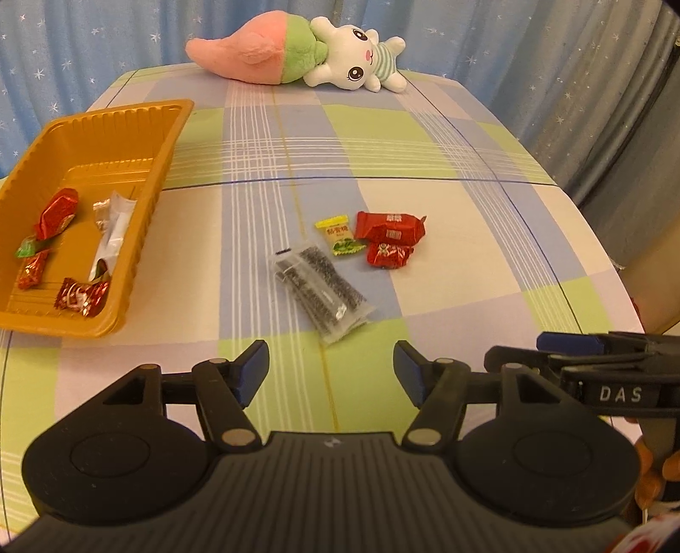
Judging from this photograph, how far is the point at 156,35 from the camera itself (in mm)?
473

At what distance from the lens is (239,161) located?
1.114 ft

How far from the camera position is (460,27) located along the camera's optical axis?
55.7 cm

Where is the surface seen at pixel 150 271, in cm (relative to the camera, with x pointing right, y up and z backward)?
(-15.8, -0.1, -24.5)

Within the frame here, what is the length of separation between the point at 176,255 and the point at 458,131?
1.526ft

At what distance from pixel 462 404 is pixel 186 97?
21.39 inches

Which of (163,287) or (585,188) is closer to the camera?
(163,287)

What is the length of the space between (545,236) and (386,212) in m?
0.23

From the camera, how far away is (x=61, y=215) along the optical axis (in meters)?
0.23

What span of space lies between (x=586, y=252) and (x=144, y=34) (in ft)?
3.08

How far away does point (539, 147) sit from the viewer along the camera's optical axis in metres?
1.03

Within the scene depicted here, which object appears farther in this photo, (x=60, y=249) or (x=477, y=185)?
(x=477, y=185)

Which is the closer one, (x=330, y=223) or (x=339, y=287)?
(x=339, y=287)

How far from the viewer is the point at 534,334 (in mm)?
264

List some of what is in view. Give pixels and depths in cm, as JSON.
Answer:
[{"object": "large red packet", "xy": [389, 225], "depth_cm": 27.9}, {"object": "orange tray", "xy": [140, 127], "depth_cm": 28.9}, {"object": "white packet", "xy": [113, 232], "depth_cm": 22.9}, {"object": "small red packet", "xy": [389, 256], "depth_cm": 27.4}, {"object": "yellow-green candy", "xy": [340, 235], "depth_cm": 28.5}]

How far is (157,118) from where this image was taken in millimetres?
288

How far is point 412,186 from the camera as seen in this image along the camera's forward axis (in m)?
0.36

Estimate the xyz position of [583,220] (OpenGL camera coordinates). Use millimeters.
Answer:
(416, 81, -396)
